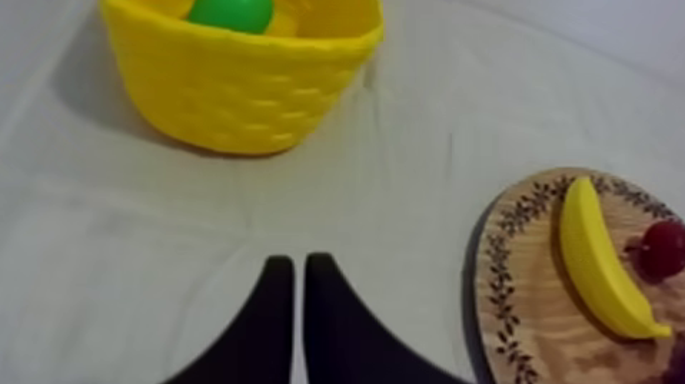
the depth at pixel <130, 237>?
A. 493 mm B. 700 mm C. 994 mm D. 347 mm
D
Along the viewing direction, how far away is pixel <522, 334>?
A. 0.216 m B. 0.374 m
B
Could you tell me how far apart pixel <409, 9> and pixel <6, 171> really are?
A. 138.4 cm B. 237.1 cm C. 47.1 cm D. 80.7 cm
C
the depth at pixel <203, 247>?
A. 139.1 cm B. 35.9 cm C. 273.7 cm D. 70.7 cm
B
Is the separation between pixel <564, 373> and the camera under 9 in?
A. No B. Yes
A
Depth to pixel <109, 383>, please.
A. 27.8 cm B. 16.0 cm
A
